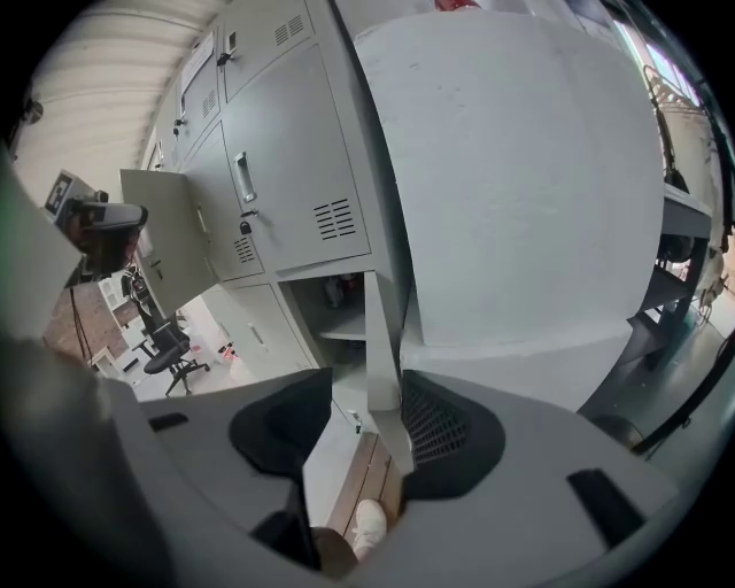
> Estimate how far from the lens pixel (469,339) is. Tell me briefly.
About 26 cm.
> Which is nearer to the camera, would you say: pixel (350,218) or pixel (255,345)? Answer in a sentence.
That would be pixel (350,218).
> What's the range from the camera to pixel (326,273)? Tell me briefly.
Estimated at 35 cm.
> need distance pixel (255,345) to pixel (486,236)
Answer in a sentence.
I'd say 82 cm.
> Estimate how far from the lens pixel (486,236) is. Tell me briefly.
19 cm.
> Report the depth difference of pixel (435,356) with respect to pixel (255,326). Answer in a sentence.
I'd say -28 cm.
